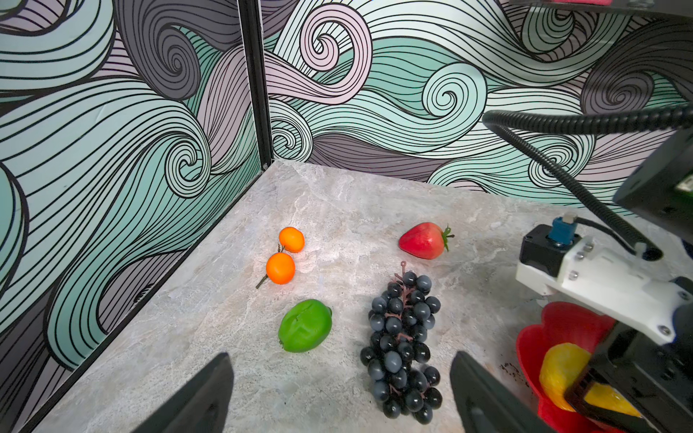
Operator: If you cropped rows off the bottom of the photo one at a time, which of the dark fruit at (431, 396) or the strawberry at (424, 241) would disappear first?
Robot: the dark fruit
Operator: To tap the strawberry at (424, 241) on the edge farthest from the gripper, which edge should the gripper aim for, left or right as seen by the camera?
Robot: right
